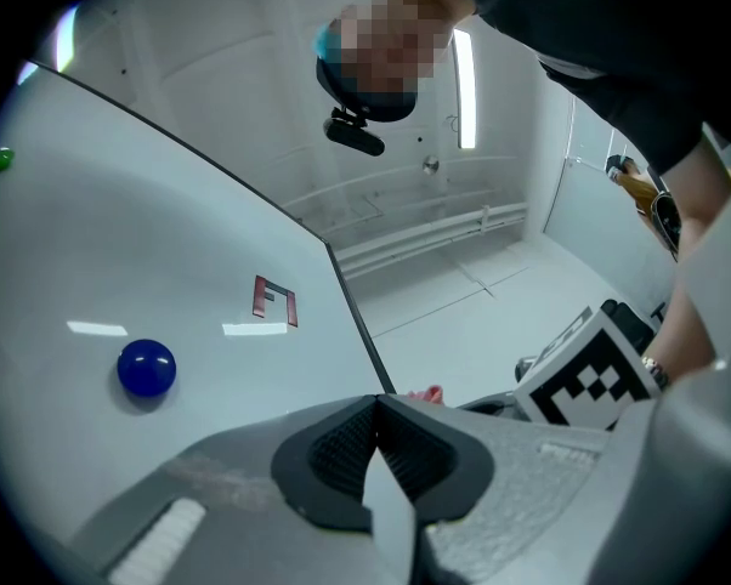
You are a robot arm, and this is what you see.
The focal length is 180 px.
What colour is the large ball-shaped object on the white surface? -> Dark blue
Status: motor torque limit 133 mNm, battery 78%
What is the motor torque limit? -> The motor torque limit is 133 mNm.
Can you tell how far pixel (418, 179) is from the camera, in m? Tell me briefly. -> Maybe 2.39 metres.
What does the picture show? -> A fisheye view past a dark gripper shows a white board with a blue round object and a red angular piece on it, beside a person wearing a cap and a black-and-white marker block.
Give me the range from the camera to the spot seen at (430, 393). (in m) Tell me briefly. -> 0.16 metres from the camera.
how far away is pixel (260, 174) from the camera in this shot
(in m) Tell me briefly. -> 1.81 metres, roughly.
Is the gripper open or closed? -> Closed, or nearly so
